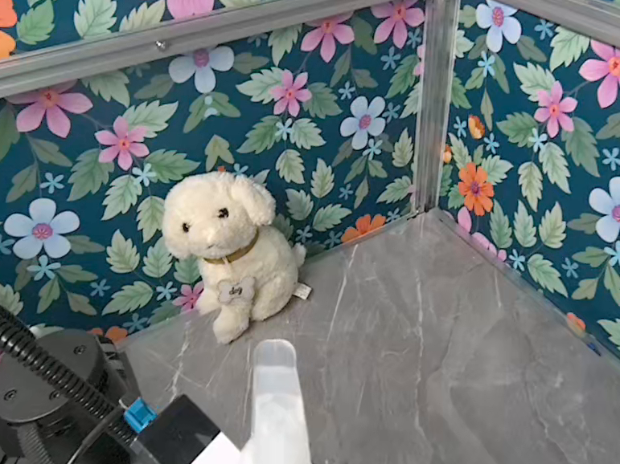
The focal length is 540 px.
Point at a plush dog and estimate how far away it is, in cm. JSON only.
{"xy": [218, 212], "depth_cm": 72.3}
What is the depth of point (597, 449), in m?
0.653
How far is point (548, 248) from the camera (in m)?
0.806
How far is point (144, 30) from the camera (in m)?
0.637
